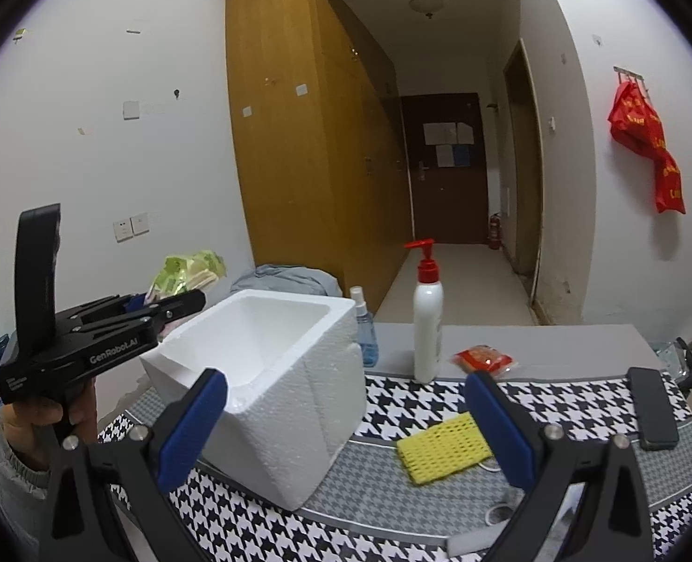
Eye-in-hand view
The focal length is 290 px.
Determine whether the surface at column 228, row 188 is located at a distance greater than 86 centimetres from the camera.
yes
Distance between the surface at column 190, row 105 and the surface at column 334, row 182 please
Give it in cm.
Around 89.6 centimetres.
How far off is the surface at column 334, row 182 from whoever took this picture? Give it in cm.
About 141.2 centimetres from the camera.
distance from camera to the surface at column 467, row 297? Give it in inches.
87.9 inches from the camera.
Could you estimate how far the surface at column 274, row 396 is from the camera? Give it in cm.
It's about 18.3 centimetres away.
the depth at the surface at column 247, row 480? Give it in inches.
Roughly 8.7 inches from the viewpoint.
